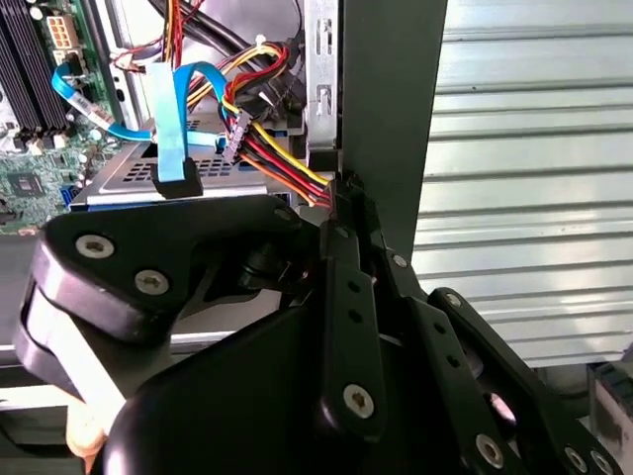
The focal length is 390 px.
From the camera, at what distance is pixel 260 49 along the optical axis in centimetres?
21.9

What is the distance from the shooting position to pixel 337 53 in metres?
0.143

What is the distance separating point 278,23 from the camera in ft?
0.920

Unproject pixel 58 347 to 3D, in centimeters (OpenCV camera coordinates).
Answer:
(-4.6, 2.0, 7.0)

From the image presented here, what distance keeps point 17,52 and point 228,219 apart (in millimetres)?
273

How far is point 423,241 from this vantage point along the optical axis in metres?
0.412

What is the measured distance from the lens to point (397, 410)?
7.6cm

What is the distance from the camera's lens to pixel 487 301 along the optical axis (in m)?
0.466

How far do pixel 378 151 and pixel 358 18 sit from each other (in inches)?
1.96

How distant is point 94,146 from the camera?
308 millimetres

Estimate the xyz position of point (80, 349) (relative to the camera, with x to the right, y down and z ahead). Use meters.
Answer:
(-0.040, 0.019, 0.066)

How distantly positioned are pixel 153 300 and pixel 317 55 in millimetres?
112

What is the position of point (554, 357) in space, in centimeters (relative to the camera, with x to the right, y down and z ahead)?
(32.8, 16.8, 53.2)

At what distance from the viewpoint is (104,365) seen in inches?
2.52

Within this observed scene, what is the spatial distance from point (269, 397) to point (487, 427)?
0.134 feet

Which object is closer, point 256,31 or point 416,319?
point 416,319

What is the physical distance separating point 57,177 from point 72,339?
313 millimetres

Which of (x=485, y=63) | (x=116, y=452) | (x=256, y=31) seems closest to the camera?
(x=116, y=452)

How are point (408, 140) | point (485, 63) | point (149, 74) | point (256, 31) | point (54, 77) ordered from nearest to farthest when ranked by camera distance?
point (149, 74), point (408, 140), point (54, 77), point (256, 31), point (485, 63)

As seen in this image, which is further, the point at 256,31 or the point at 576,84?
the point at 576,84

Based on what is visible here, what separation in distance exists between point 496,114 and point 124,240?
1.131 feet

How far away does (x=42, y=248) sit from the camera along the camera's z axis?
0.067 meters

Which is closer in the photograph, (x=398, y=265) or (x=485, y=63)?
(x=398, y=265)
